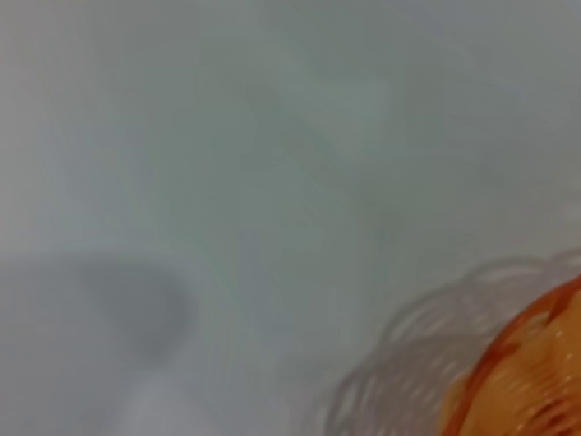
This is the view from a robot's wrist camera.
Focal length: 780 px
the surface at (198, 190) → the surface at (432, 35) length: 0.10 metres
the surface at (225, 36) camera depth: 0.25 metres
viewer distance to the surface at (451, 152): 0.26 metres
